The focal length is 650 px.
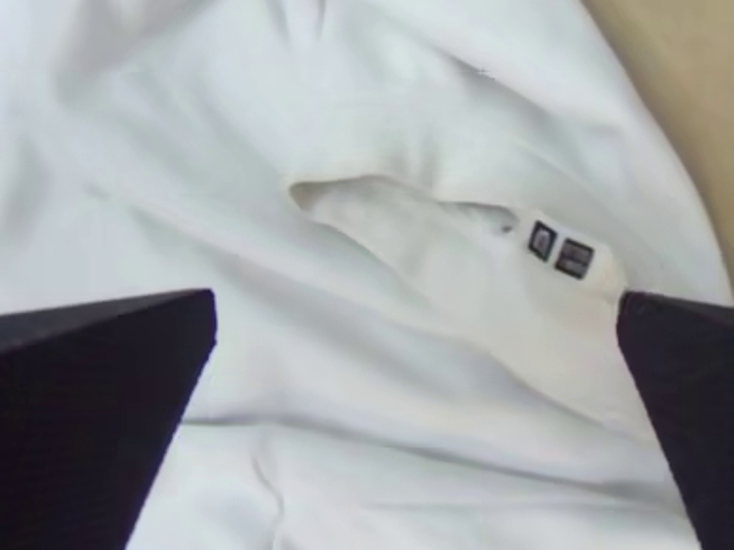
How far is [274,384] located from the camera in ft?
0.645

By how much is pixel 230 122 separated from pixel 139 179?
0.127 ft

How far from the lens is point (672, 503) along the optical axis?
16.7 cm

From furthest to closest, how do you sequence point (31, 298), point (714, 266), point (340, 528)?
1. point (31, 298)
2. point (340, 528)
3. point (714, 266)

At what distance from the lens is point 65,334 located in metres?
0.070

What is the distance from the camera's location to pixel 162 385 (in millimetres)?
93

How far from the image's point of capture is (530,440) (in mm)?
177

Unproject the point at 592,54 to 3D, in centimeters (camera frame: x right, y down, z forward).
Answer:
(6.7, -6.4, 17.6)

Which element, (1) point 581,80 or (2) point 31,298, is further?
(2) point 31,298

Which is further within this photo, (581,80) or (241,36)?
(241,36)

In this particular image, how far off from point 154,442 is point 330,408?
0.338ft

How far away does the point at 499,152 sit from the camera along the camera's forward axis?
0.185m

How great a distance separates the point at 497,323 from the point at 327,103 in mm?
85

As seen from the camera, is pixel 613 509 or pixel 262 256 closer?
pixel 613 509

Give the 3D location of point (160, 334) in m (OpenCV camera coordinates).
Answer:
(-0.030, 0.009, 0.091)

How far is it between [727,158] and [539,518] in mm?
118

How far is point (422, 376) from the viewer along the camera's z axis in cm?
18.6

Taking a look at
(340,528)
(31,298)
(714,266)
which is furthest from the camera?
(31,298)

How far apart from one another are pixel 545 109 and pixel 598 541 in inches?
5.08

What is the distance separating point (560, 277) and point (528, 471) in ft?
0.185

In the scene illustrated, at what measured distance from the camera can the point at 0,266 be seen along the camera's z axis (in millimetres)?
231

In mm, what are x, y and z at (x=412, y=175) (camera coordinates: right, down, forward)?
(13, -29, 188)

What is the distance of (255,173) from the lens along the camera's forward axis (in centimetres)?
20.3
